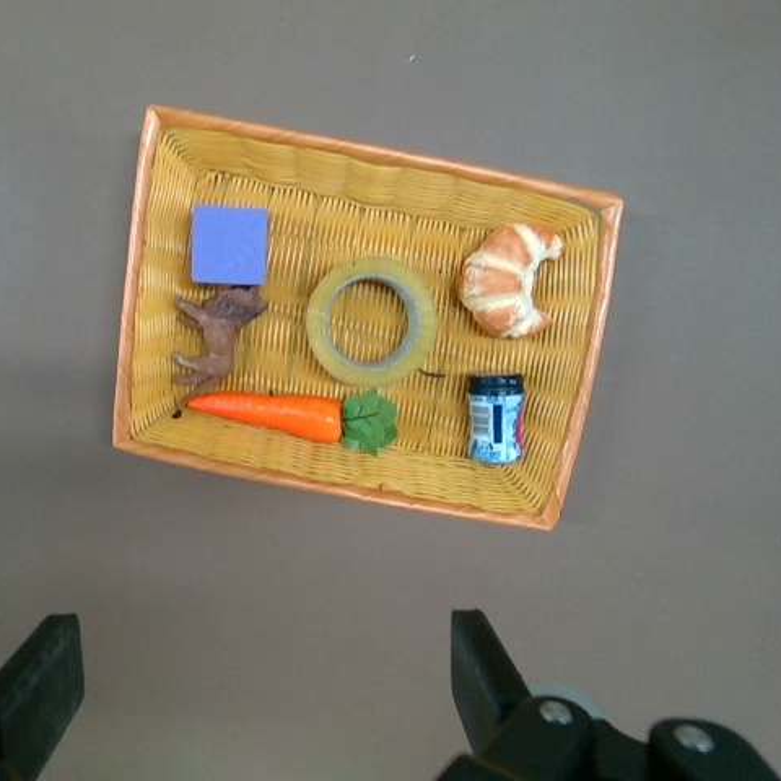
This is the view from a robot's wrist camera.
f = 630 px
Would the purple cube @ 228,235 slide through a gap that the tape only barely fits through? yes
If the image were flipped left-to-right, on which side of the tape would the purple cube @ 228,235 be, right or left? right
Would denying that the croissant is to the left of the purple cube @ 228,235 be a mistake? no
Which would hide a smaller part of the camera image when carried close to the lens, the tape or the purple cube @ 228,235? the purple cube
